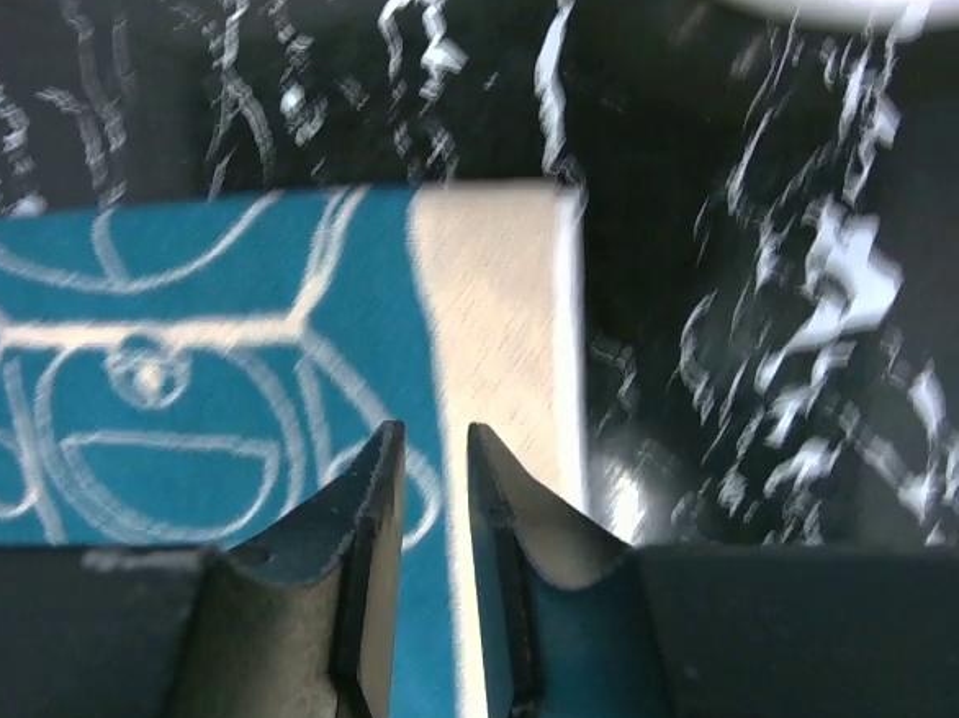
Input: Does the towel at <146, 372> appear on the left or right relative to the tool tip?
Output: Left
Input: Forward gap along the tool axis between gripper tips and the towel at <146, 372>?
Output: 8.3 centimeters
